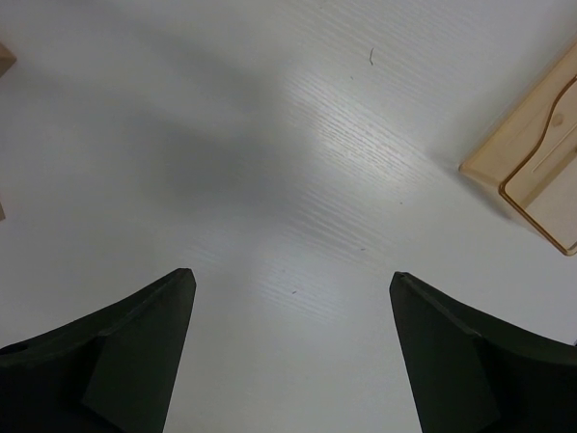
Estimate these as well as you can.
Are the camera and the surface at [361, 351] more than 20 cm apart? Return a boolean.
Answer:
True
Are the camera and the surface at [288, 231] more than 10 cm apart? Return a boolean.
Answer:
True
Are the camera and the surface at [559, 121] more than 20 cm apart? Return a boolean.
Answer:
True
Are the camera and the surface at [174, 411] more than 20 cm apart? Return a boolean.
Answer:
True
Are the camera and the surface at [199, 11] more than 50 cm apart? Return a boolean.
Answer:
False
Are the camera and the surface at [500, 311] more than 50 cm apart? Return a boolean.
Answer:
False
Please verify whether the lens is less than 5 cm from the surface at [432, 323]. Return a boolean.
Answer:
False
How far does the surface at [199, 11] sit from the surface at [288, 231]?
Answer:
That's roughly 16.6 cm.
